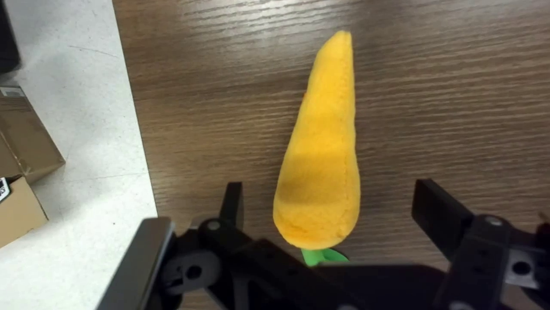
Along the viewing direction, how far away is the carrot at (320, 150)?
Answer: 0.141 m
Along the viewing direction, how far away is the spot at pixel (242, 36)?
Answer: 0.183 m
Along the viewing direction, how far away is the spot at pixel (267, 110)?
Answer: 0.189 m
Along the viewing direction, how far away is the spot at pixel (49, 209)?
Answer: 1.099 m
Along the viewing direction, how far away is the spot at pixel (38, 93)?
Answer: 1.006 m
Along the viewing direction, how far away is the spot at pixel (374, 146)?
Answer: 0.184 m
